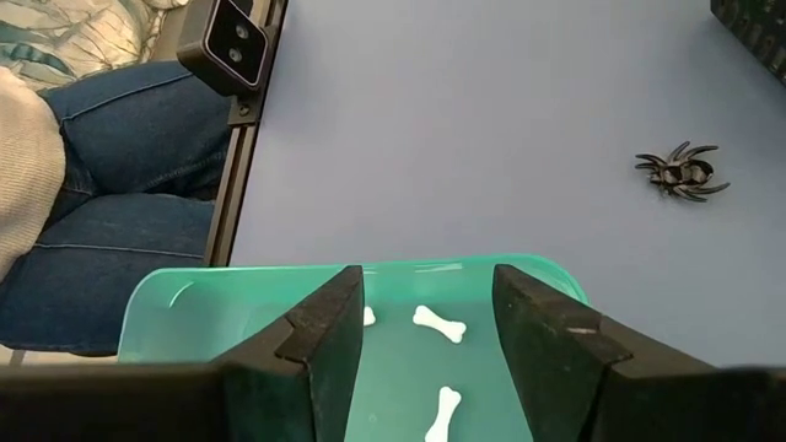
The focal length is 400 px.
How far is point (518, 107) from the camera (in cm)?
21.2
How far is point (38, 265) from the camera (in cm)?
37.8
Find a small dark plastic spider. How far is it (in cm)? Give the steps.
Pixel: (680, 173)
Edge pixels: (675, 149), (688, 199)
Size in the image = sqrt((688 - 675)^2 + (199 - 149)^2) = 52 px
Real size ≈ 2.3 cm
Depth = focal length * real size / size in the image = 400 * 2.3 / 52 = 17.7 cm
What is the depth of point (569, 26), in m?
0.215
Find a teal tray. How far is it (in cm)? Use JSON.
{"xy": [198, 308], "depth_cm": 20.8}
